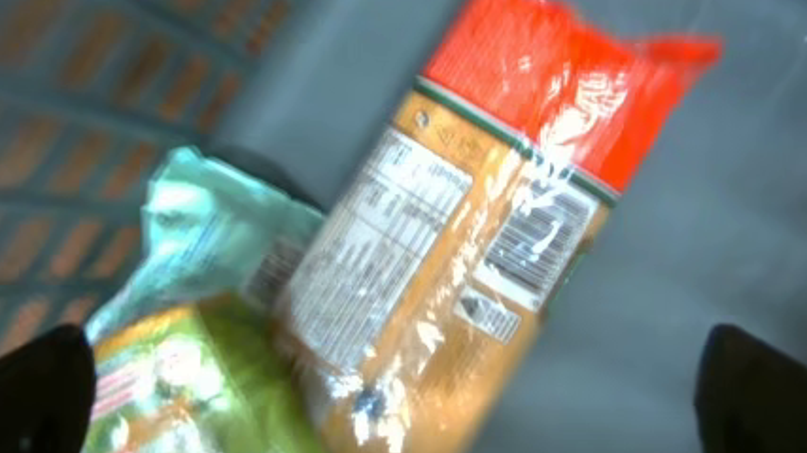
Looking at this frame, should the TCP go left to align with the barcode near (543,229)? Reply YES or NO. -> NO.
Along the viewing direction, how far away is the barcode near (543,229)? -> Roughly 20.8 cm from the viewpoint.
